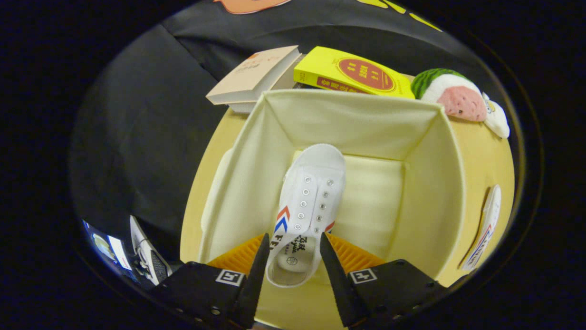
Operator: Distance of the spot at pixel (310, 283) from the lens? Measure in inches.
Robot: 6.9 in
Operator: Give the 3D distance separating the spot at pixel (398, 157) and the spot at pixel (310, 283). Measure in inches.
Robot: 11.3 in
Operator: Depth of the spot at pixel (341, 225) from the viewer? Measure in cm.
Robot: 21.6 cm
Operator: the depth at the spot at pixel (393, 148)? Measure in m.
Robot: 0.194 m
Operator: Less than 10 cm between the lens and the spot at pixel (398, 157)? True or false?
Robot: false
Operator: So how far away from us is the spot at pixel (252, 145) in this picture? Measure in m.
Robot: 0.149 m
